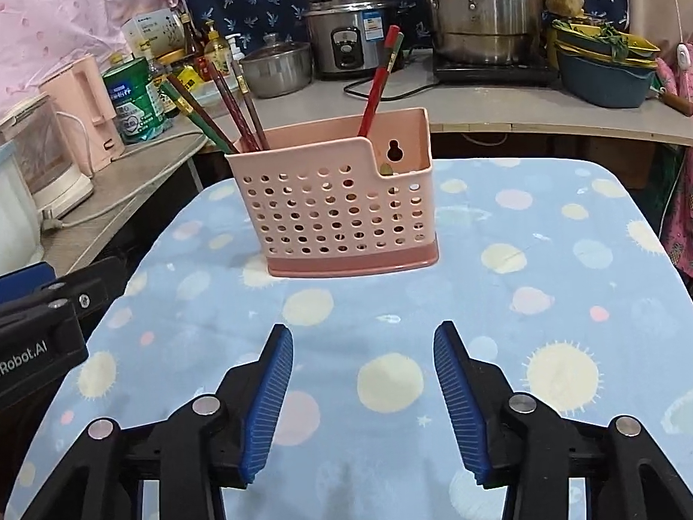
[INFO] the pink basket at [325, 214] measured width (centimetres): 17.9
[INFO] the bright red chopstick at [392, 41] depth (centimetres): 28.3
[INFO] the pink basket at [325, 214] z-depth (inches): 13.5
